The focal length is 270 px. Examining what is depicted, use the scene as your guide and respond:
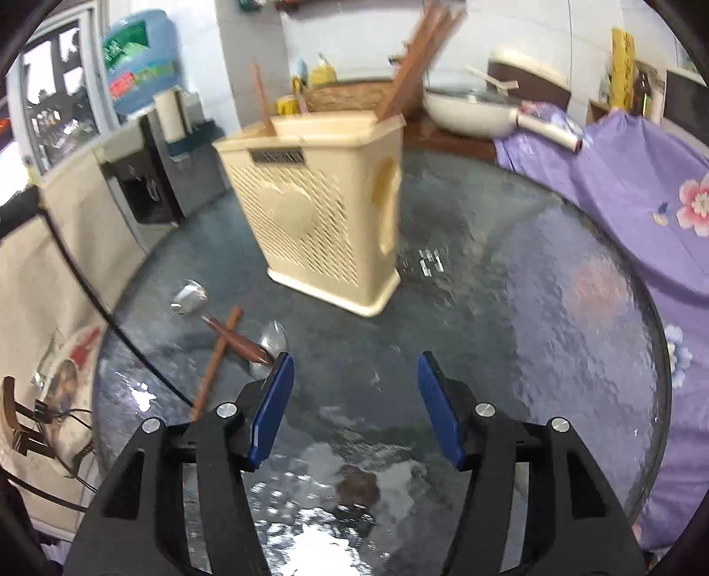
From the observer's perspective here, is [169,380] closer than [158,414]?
No

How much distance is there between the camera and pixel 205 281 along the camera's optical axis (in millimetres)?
311

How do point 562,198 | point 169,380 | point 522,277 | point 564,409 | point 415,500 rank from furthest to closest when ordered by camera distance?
1. point 562,198
2. point 522,277
3. point 169,380
4. point 564,409
5. point 415,500

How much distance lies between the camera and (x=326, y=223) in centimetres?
18.8

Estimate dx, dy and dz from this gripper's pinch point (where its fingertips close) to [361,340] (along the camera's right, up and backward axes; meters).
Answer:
(0.005, -0.010, -0.100)

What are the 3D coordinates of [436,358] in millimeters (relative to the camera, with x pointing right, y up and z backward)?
(67, -59, -209)

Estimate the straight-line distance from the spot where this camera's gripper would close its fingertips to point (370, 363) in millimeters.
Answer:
88

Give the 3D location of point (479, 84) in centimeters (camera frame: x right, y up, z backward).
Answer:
(48.8, 78.6, -76.2)

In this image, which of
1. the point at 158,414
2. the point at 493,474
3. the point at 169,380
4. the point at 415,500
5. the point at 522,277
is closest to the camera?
the point at 493,474

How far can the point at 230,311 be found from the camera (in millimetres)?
270

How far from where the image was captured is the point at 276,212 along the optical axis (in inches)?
7.99

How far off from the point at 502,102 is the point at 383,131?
0.621 metres

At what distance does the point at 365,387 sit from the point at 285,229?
5.56 inches

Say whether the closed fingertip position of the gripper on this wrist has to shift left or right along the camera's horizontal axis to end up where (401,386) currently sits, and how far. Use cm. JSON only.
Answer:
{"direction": "right", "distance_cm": 3.5}

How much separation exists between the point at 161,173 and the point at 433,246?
86.6 centimetres

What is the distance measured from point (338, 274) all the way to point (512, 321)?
0.166 meters

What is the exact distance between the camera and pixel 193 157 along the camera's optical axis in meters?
0.777

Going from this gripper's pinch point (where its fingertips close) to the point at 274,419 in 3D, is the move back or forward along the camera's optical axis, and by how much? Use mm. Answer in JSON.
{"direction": "back", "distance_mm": 47}

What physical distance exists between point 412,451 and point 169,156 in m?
0.979

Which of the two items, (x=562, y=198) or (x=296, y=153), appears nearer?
(x=296, y=153)

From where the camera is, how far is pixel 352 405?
0.621ft

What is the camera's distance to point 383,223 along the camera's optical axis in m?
0.198

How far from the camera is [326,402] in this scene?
0.193 meters

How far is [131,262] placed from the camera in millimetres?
881

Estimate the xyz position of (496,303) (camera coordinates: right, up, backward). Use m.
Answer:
(0.139, -0.017, -0.239)

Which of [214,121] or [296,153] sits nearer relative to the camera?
[296,153]

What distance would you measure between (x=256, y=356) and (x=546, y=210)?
0.457 metres
